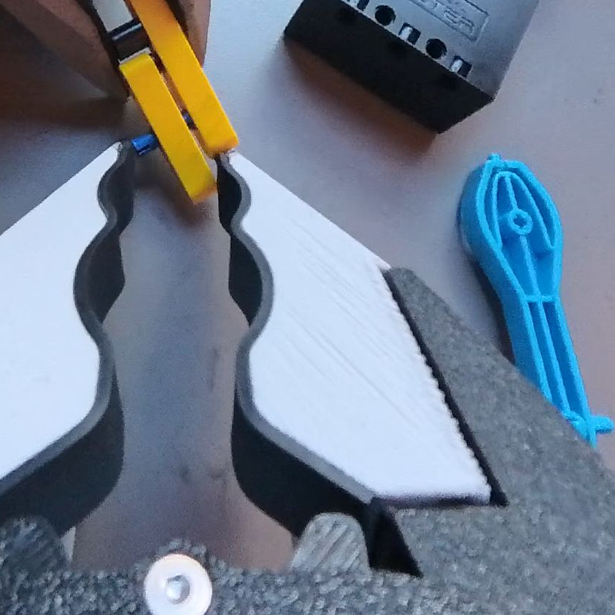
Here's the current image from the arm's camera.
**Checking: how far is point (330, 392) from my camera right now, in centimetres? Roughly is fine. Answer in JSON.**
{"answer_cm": 8}

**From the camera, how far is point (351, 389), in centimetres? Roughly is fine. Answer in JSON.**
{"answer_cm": 8}

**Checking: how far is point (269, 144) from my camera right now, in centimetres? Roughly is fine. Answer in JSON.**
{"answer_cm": 16}

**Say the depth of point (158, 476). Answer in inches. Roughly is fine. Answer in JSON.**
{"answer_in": 6}

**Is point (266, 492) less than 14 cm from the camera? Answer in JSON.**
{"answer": true}

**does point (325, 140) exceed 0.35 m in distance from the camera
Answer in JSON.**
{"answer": false}

